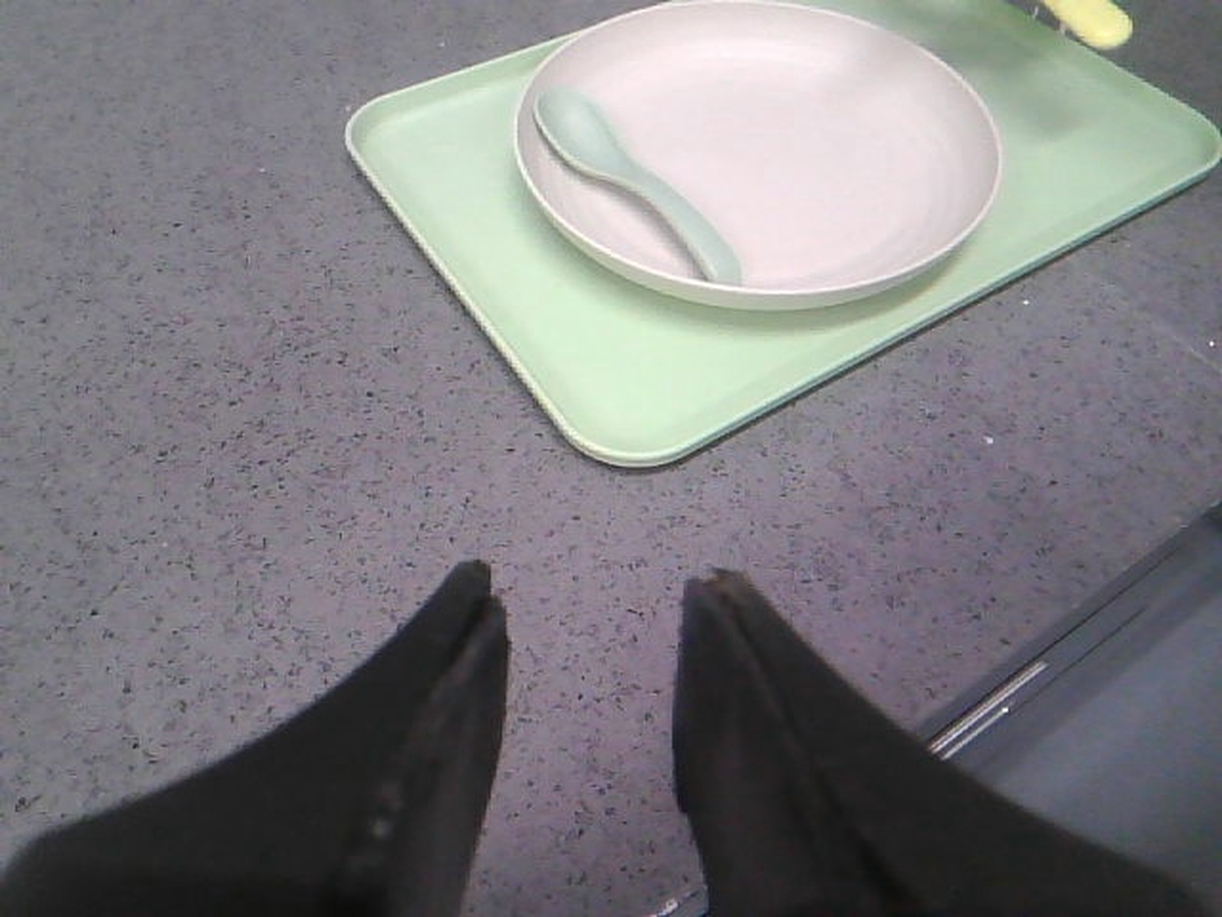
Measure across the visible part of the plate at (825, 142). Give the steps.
Real size ≈ 21.9 cm
Opposite edges: (516, 155), (1001, 155)
Apparent size = 1001 − 516 = 485 px
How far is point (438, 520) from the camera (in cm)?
33.7
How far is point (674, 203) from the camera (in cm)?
41.6
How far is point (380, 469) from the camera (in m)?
0.35
